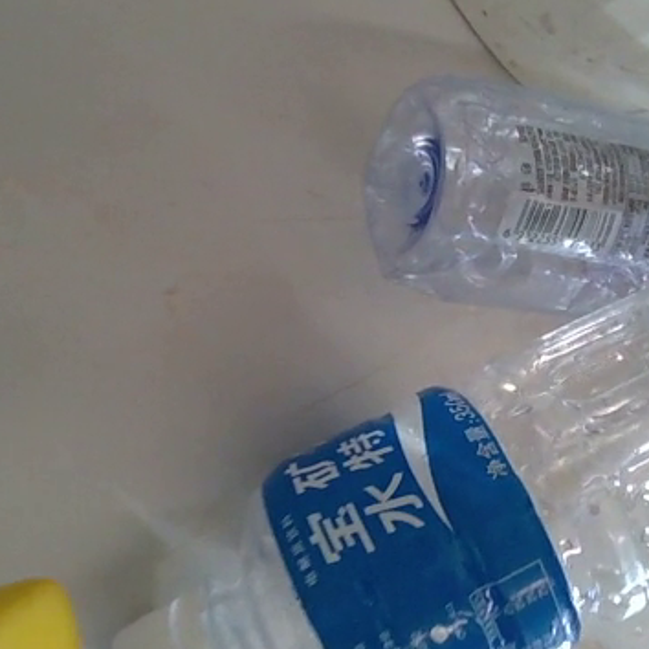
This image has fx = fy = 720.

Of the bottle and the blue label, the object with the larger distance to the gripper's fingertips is the bottle.
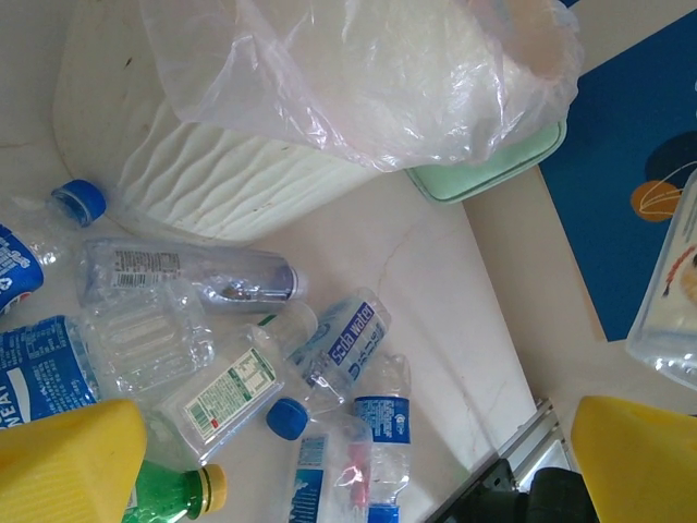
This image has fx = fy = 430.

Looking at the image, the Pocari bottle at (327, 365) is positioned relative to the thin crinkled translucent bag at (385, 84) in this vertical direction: down.
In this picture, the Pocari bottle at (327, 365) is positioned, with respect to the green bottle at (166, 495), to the right.
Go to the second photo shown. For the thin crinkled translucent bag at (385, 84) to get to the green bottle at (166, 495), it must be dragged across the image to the left.
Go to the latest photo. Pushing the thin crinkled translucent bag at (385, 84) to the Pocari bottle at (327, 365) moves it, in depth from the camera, farther
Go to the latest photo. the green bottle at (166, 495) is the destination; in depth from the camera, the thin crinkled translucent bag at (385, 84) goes farther
